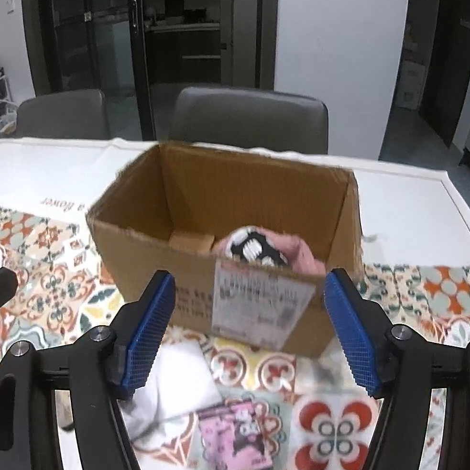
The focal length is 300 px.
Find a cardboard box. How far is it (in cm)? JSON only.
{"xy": [182, 196], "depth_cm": 36.8}
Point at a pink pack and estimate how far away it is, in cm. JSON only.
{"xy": [233, 437], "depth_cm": 18.7}
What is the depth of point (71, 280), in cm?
34.1
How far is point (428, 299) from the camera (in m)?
0.326
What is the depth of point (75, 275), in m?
0.349
